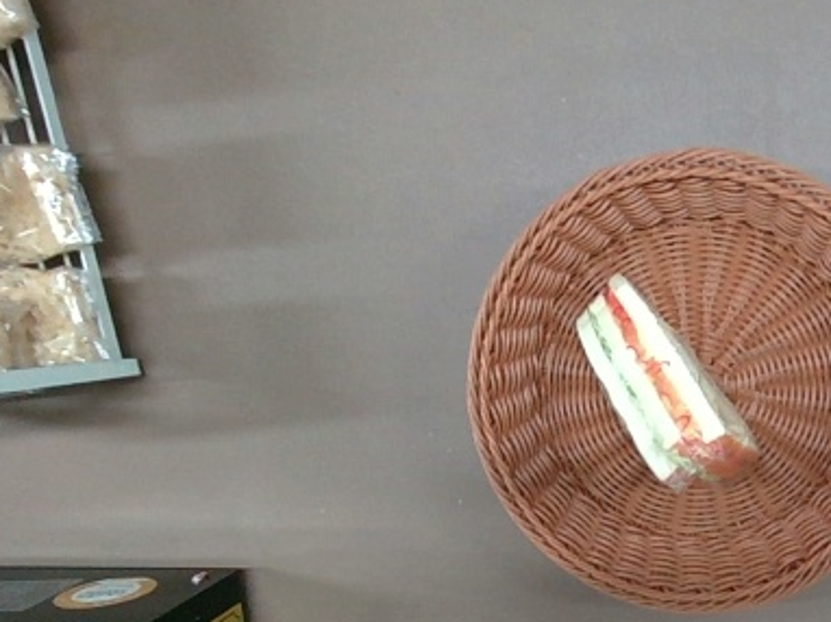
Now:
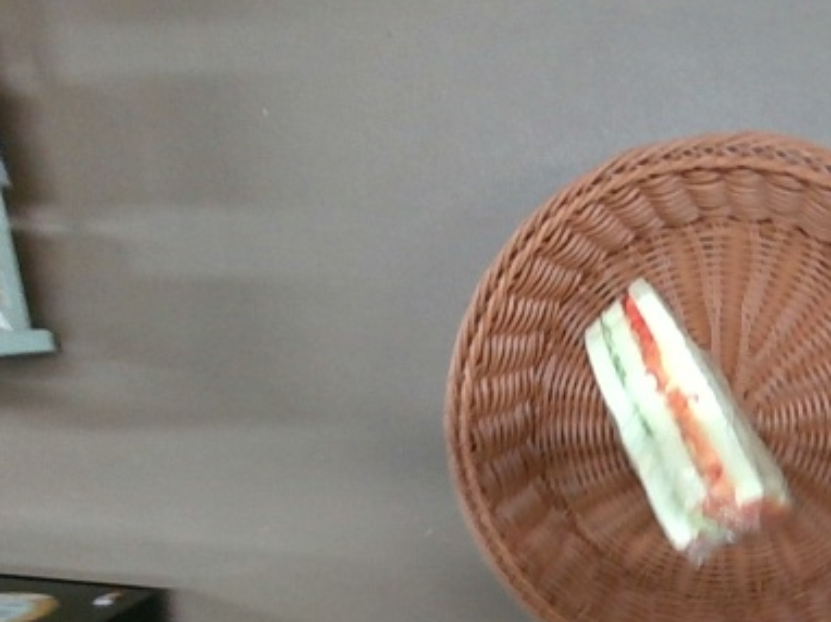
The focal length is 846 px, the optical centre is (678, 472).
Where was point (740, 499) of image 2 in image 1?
[707, 437]
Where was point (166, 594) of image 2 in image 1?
[245, 573]
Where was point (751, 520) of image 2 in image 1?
[717, 455]
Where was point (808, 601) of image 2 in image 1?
[779, 529]
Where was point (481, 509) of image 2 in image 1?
[503, 473]
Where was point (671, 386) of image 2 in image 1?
[647, 356]
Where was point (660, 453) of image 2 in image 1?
[642, 409]
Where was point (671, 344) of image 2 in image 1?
[645, 323]
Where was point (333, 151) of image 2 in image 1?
[359, 191]
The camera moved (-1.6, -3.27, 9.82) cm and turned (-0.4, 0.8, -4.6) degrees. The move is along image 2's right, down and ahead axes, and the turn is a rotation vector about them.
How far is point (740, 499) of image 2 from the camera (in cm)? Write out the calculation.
In image 1: (707, 437)
Lens distortion: small
Corrected for the turn = (707, 437) rotated by (0.4, -0.8, 4.6) degrees = (698, 433)
Shift in y = 433 - 499 = -66 px
Pixels from centre = 433 - 472 = -39 px
Depth = (focal length · move down - pixels from centre · move ahead) / shift = (846 · (-3.27) - (-39) · 9.82) / (-66) = (-2766.42 - (-382.98)) / (-66) = -2383.44 / (-66) = 36.1 cm
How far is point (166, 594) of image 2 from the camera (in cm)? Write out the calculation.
In image 1: (245, 573)
Lens distortion: small
Corrected for the turn = (245, 573) rotated by (0.4, -0.8, 4.6) degrees = (224, 532)
Shift in y = 532 - 594 = -62 px
Pixels from centre = 532 - 472 = 60 px
Depth = (focal length · move down - pixels from centre · move ahead) / shift = (846 · (-3.27) - 60 · 9.82) / (-62) = (-2766.42 - 589.2) / (-62) = -3355.62 / (-62) = 54.1 cm
